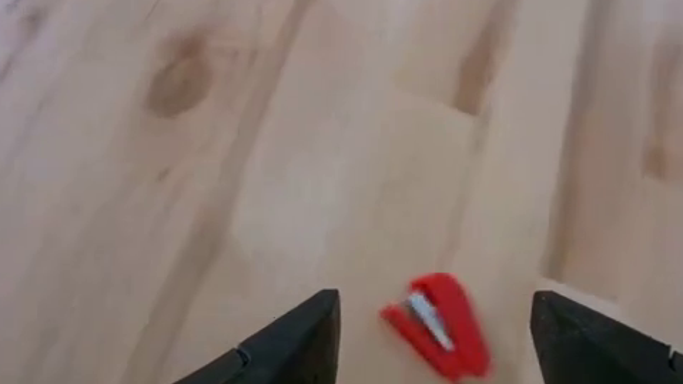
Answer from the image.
| finger-to-small red stapler gap (centimetres) | 5.5 |
